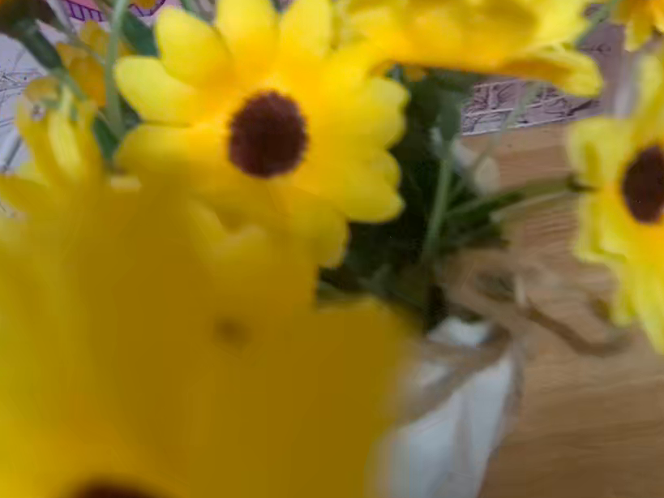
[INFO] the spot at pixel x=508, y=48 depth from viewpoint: 7.2 cm
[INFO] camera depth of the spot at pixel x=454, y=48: 7.3 cm
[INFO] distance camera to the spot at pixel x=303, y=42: 7.9 cm
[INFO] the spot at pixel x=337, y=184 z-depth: 7.8 cm
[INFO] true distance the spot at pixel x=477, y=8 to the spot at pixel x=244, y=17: 3.3 cm
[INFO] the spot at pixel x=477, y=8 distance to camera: 7.0 cm
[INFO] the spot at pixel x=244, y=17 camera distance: 7.9 cm
